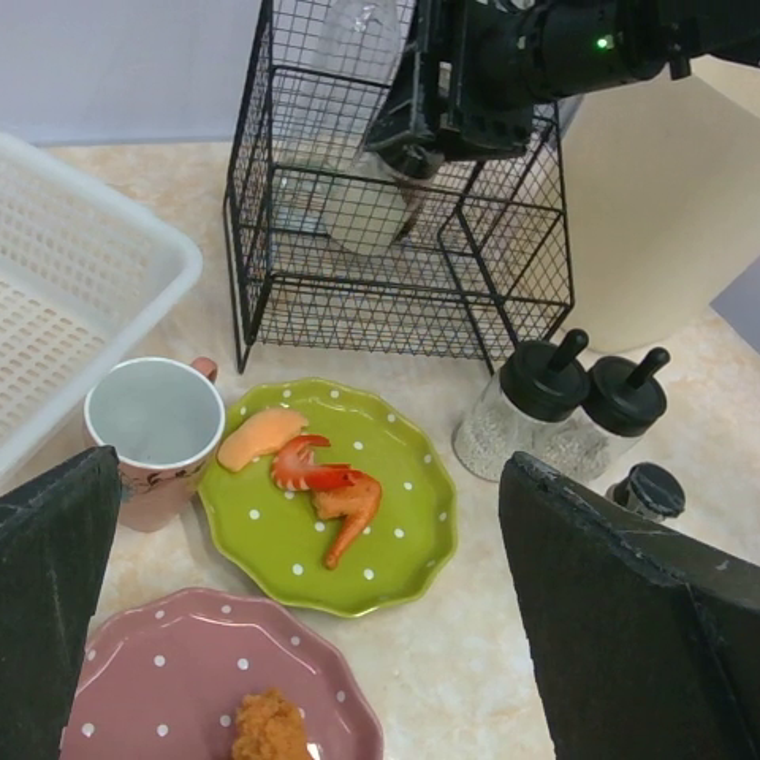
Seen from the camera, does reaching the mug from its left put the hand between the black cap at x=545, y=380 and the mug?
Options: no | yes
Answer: no
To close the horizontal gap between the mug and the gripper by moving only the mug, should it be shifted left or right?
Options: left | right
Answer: right
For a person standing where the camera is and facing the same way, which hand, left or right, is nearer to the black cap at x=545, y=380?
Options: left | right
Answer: right
